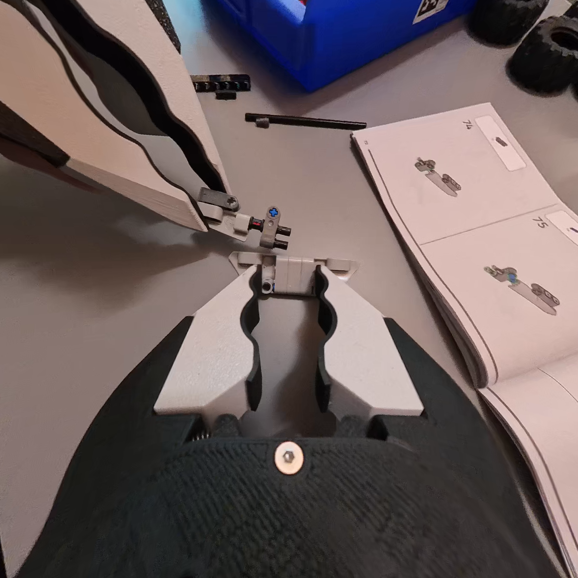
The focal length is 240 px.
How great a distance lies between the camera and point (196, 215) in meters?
0.128

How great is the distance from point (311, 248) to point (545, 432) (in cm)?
15.8

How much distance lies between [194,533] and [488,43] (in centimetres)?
38.6

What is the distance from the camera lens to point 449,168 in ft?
0.599

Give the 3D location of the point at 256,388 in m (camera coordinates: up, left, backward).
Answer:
(-0.031, 0.010, -0.075)

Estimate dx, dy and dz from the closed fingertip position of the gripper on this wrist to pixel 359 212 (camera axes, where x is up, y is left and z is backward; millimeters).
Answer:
(40, -50, -20)

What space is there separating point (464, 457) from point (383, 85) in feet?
0.872

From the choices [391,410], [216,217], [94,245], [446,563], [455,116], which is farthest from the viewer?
[455,116]

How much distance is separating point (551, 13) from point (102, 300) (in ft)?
1.572

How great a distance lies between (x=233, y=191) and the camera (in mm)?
174

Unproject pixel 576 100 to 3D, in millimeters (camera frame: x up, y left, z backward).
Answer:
(162, -248, -210)

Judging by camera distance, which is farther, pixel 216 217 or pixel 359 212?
pixel 359 212

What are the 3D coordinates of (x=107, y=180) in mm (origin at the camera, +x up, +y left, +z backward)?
(43, 71, -95)

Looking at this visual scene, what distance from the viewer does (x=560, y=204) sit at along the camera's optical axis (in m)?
0.175

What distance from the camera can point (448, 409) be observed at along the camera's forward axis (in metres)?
0.062

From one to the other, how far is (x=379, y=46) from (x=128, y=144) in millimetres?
229

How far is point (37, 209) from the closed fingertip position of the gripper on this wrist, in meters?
0.175

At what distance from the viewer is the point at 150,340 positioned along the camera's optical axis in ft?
0.469

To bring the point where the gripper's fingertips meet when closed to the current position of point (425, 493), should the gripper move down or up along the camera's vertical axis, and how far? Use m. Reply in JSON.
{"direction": "down", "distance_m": 0.052}

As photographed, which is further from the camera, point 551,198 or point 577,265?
point 551,198

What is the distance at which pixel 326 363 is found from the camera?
75 mm

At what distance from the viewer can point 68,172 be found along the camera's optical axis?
0.090 metres

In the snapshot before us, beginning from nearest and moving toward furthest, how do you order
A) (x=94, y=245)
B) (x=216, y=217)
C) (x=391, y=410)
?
(x=391, y=410) < (x=216, y=217) < (x=94, y=245)

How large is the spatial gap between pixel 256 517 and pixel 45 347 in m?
0.167

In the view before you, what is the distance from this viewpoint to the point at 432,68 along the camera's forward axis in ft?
0.707

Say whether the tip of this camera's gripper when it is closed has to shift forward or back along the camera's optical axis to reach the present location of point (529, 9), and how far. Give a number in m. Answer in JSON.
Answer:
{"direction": "forward", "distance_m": 0.051}

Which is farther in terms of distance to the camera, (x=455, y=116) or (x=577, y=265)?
(x=455, y=116)
